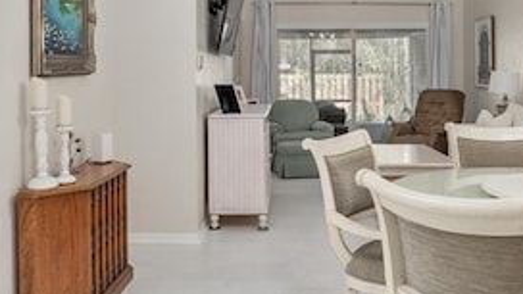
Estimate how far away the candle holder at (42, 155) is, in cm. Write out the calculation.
Opposite edges: (42, 109), (42, 190)
Actual size ≈ 36.8 cm
Size in the image = 190 - 109 = 81 px
Focal length ≈ 590 px
Distance = focal length * actual size / size in the image = 590 * 36.8 / 81 = 268.0 cm
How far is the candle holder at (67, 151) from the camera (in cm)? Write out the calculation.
Opposite edges: (66, 125), (66, 184)
Actual size ≈ 28.4 cm
Size in the image = 184 - 125 = 59 px
Distance = focal length * actual size / size in the image = 590 * 28.4 / 59 = 284.0 cm
